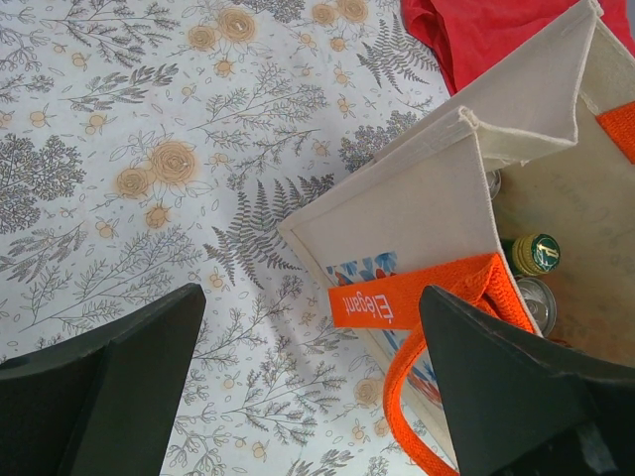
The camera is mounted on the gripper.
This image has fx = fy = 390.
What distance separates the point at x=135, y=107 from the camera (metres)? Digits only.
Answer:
0.372
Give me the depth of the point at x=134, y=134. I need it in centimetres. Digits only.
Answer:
36.7
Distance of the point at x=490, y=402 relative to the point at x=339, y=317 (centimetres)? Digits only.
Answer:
23.5
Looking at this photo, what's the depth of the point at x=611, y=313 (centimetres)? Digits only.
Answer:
32.8
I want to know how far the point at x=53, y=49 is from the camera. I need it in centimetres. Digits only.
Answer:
35.8
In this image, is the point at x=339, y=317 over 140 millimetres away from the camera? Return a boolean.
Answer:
True
